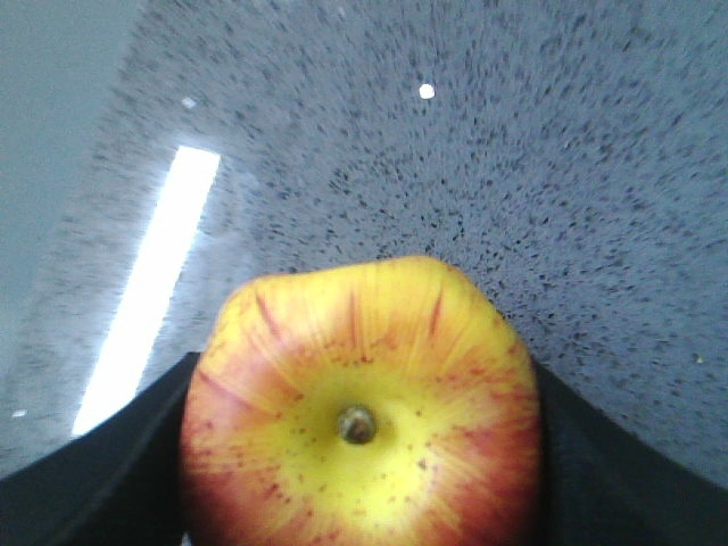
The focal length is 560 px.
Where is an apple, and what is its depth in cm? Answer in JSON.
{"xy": [362, 403], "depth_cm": 9.7}
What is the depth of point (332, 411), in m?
0.096
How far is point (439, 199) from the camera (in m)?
0.226
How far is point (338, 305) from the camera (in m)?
0.097
